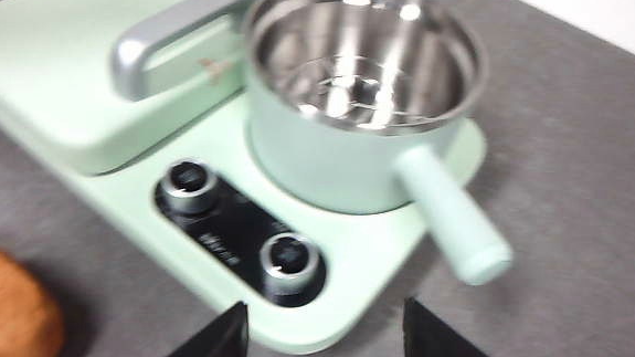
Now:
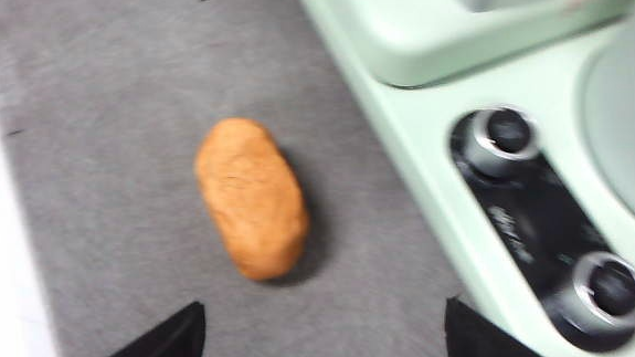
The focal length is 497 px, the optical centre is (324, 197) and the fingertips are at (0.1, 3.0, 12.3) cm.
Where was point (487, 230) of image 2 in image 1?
[201, 253]
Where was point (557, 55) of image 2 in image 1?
[224, 113]
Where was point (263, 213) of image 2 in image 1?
[5, 315]
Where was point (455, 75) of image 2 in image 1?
[146, 152]
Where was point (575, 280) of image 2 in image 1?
[262, 262]
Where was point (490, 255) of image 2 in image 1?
[209, 270]
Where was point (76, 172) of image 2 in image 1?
out of view
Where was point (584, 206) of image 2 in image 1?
[269, 209]
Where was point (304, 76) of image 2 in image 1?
[34, 194]
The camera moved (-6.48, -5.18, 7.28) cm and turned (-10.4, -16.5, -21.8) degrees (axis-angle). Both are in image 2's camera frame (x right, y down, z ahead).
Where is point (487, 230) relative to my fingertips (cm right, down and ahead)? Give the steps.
In image 1: (201, 253)
Lens distortion: small
Without the rotation = (201, 253) rotated by (10.4, 16.5, 21.8) degrees = (349, 142)
Shift in x = 349 − 487 = -138 px
Pixels from centre = 349 − 324 = 25 px
Depth = (focal length × move right − pixels from centre × move ahead) / shift = (497 × (-6.48) − 25 × 7.28) / (-138) = (-3220.56 − 182) / (-138) = -3402.56 / (-138) = 24.7 cm
Right of the camera = (x − centre x) × depth / focal length = (487 − 324) × 24.7 / 497 = 8.1 cm
Down from the camera = (y − centre y) × depth / focal length = (230 − 197) × 24.7 / 497 = 1.6 cm
Offset = (right, down, depth) − fingertips = (8.1, 1.6, 24.7) − (0.1, 3.0, 12.3) = (8.0, -1.4, 12.4) cm
Would closing now pinch that exact spot? no
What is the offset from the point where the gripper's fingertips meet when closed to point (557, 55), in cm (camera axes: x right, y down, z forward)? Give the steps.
In image 1: (224, 113)
Lens distortion: small
Without the rotation = (224, 113) rotated by (10.4, 16.5, 21.8) degrees = (422, 13)
Shift in x = 422 − 557 = -135 px
Pixels from centre = 422 − 324 = 98 px
Depth = (focal length × move right − pixels from centre × move ahead) / shift = (497 × (-6.48) − 98 × 7.28) / (-135) = (-3220.56 − 713.44) / (-135) = -3934 / (-135) = 29.1 cm
Right of the camera ≈ 13.5 cm
Down from the camera ≈ -8.2 cm
Offset = (right, down, depth) − fingertips = (13.5, -8.2, 29.1) − (0.1, 3.0, 12.3) = (13.4, -11.2, 16.8) cm
Would closing now pinch that exact spot? no
